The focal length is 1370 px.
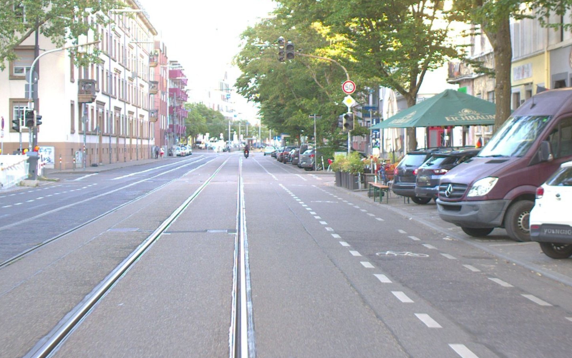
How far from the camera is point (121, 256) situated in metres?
18.9

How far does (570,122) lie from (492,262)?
432 centimetres

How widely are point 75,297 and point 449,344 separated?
438 centimetres

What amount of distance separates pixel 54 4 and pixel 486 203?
55.9 meters

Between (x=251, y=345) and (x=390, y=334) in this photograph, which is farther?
(x=390, y=334)

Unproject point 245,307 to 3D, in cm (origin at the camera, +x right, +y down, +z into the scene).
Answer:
(-39, 121, 1299)

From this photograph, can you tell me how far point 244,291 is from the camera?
14480mm

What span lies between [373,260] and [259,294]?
5.29 metres

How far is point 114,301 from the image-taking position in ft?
43.6

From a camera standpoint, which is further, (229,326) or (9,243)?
(9,243)

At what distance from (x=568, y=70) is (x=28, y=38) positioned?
35.0m

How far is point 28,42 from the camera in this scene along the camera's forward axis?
78.0 m

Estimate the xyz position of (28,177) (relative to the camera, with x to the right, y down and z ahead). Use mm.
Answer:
(-10367, -76, 54973)

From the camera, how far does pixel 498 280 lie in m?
16.7

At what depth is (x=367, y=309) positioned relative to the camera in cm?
1315

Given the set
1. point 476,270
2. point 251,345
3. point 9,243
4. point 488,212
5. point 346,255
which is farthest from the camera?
point 488,212

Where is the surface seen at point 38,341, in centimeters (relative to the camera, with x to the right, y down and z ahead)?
(-194, 126, 1068)

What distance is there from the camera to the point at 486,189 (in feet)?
75.4

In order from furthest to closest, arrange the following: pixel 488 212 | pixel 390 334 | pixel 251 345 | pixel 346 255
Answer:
pixel 488 212, pixel 346 255, pixel 390 334, pixel 251 345

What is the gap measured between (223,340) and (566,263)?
946cm

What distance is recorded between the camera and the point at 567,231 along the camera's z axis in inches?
731

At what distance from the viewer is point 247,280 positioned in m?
15.9

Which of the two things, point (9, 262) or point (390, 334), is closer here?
point (390, 334)
